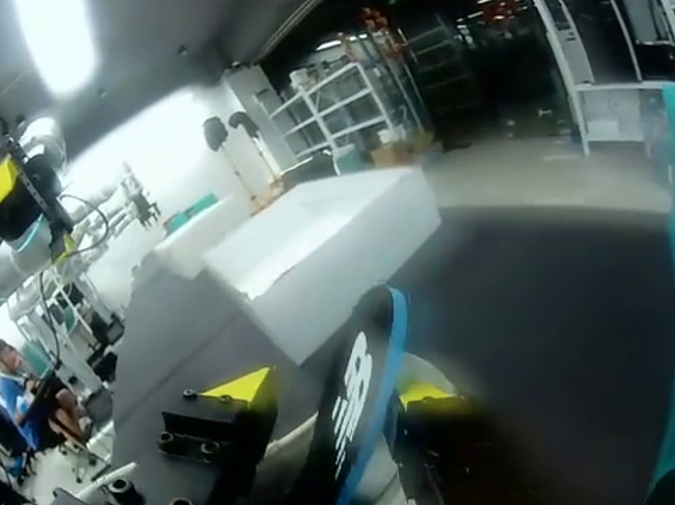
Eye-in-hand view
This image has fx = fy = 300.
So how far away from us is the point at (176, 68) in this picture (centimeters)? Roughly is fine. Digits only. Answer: 359
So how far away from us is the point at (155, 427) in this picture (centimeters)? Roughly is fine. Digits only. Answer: 32
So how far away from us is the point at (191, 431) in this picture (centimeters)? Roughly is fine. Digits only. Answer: 7
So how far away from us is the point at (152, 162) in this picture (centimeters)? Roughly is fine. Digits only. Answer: 359
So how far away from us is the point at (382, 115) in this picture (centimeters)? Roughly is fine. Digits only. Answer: 307
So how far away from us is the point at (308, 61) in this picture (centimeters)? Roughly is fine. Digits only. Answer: 418
